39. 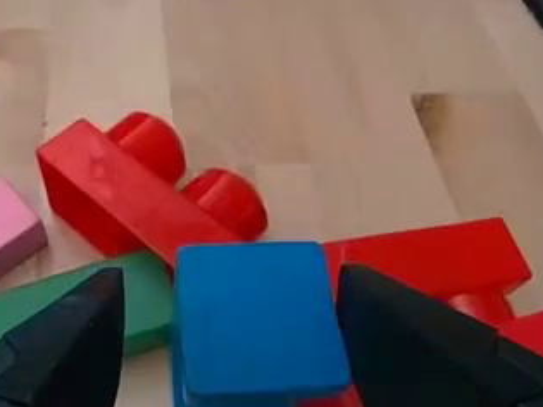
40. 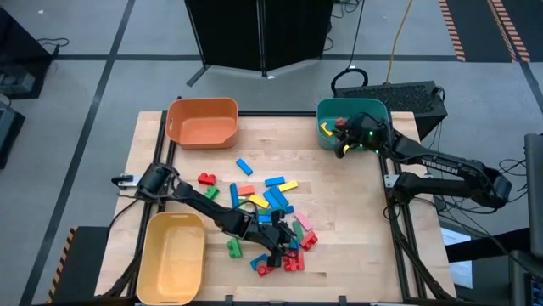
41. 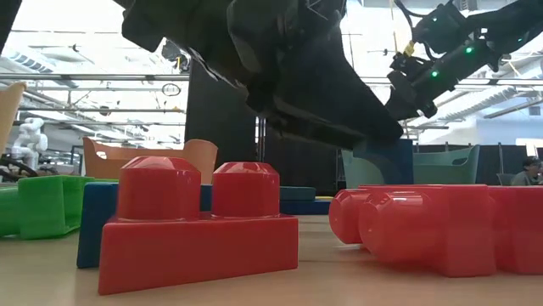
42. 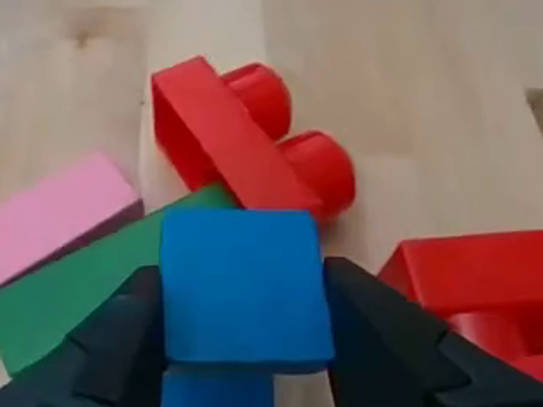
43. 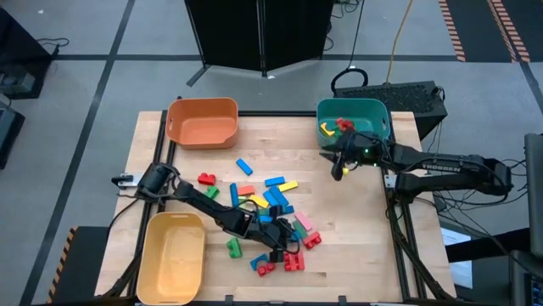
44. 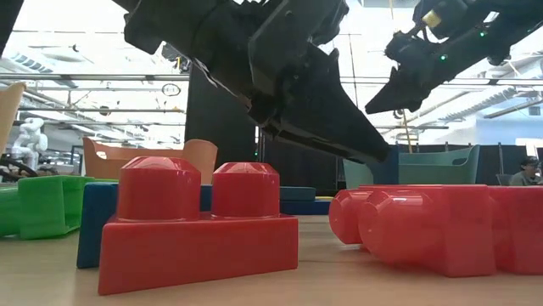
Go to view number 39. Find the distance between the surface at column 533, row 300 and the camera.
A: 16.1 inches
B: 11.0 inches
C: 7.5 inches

C

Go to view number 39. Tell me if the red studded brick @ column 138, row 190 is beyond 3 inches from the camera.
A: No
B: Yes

B

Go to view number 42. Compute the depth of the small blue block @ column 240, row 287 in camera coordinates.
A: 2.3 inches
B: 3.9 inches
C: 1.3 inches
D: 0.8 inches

B

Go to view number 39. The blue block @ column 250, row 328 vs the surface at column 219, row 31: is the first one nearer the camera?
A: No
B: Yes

B

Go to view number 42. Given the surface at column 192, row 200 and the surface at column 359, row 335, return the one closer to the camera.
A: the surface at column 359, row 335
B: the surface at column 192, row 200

A

